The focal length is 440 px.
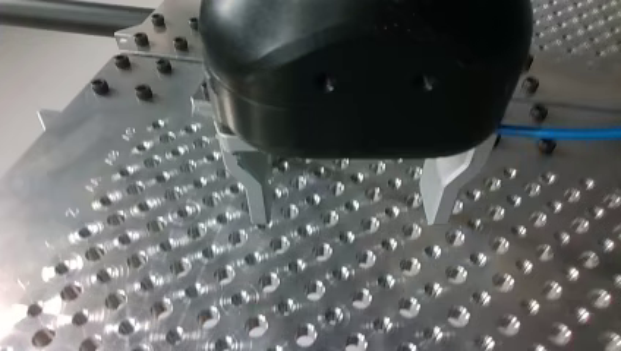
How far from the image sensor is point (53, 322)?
180 millimetres

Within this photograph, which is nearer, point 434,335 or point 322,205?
point 434,335

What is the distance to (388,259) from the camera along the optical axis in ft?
0.665

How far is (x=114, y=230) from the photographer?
8.31 inches

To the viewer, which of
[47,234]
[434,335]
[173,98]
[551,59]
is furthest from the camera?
[551,59]

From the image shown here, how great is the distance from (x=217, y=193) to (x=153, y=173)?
0.127 ft

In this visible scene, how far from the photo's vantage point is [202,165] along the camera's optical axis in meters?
0.241

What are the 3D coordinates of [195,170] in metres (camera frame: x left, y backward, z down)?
(0.064, -0.239, -0.008)

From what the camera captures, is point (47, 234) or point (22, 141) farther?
point (22, 141)

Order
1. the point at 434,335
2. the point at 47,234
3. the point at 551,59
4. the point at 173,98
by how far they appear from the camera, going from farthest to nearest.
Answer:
the point at 551,59 > the point at 173,98 > the point at 47,234 > the point at 434,335

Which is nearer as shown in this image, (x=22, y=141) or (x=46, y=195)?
(x=46, y=195)

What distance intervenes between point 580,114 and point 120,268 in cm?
27.4

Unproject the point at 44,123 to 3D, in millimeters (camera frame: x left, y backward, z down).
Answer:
(173, -288, -40)

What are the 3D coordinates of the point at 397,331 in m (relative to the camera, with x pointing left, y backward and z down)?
(-0.034, -0.180, 0.059)

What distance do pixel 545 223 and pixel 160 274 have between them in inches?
7.20

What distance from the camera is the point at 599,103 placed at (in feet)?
0.936

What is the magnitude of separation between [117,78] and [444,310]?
0.247 m

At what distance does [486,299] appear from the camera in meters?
0.190

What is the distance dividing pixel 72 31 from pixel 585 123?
440mm

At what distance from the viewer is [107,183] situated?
0.760 feet

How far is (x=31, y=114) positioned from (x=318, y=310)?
0.257 meters

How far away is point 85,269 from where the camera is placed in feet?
0.645

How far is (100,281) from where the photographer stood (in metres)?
0.193
